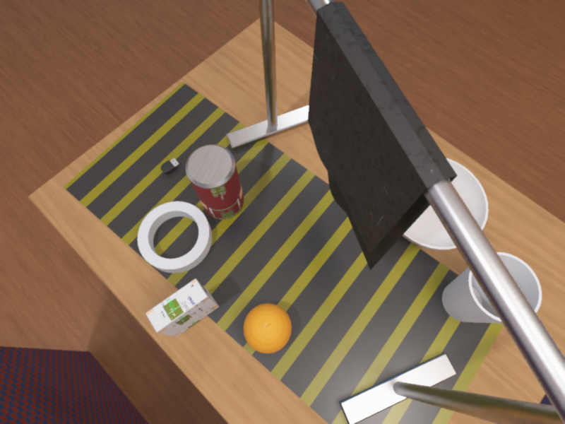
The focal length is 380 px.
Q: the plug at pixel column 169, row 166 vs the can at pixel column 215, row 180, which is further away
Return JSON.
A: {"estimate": "plug"}
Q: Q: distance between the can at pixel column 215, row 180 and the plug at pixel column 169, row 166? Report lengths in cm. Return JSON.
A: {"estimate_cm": 17.1}
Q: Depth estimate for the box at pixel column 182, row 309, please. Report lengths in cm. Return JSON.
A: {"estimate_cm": 45.7}
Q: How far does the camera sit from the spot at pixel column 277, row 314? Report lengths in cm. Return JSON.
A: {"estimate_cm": 49.0}
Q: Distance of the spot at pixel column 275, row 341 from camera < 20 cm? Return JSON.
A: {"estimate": false}
